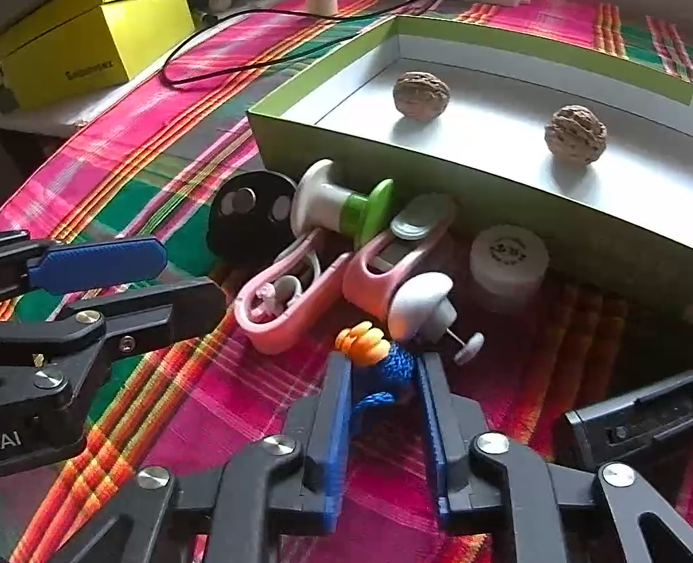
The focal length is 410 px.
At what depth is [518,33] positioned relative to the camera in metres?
0.202

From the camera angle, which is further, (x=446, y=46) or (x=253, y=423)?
(x=446, y=46)

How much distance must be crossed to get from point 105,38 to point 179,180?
0.877 feet

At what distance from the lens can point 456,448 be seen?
0.077 meters

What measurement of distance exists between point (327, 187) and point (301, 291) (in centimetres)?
4.0

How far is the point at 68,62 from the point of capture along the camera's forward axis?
35.1cm

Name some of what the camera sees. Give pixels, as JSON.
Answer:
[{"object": "shallow green-edged cardboard box", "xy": [517, 176]}]

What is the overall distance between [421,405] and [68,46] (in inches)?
19.81

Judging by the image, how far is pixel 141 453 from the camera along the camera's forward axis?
0.413 feet

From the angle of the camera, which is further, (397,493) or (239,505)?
(397,493)

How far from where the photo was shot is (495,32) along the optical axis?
0.688 ft

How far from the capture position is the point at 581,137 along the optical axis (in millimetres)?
154

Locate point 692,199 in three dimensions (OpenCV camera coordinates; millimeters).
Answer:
(169, -38, 147)

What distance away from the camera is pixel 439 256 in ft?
0.459

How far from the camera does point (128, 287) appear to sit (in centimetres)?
17.0

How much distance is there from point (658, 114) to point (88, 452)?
33.4 cm

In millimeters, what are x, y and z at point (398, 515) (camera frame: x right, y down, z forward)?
(14, 67, 104)

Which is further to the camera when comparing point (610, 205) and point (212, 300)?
point (610, 205)
